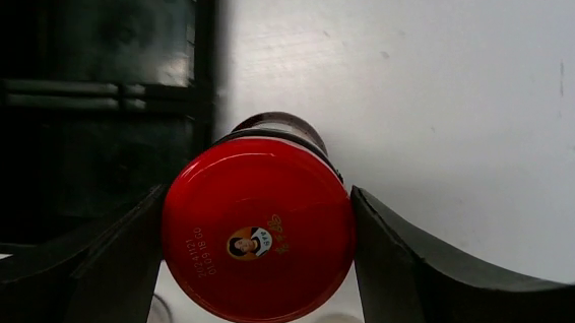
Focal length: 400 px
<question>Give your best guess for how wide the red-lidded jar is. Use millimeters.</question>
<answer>about 63mm</answer>
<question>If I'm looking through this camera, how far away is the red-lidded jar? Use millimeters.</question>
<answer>about 129mm</answer>
